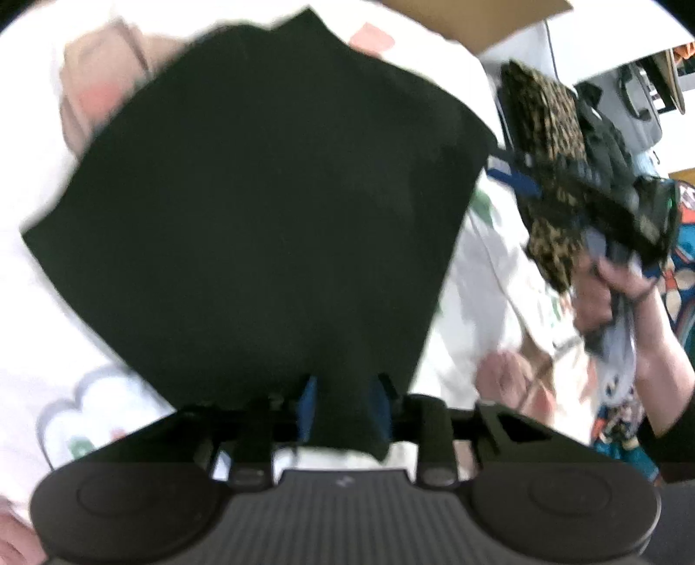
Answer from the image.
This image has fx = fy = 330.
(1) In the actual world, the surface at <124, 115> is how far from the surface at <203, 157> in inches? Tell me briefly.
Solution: 2.6 inches
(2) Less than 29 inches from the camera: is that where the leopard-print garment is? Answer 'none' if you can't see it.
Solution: yes
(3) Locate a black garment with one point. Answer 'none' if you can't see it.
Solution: <269, 209>
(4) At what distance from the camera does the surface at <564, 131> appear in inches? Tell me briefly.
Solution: Estimated at 12.3 inches.
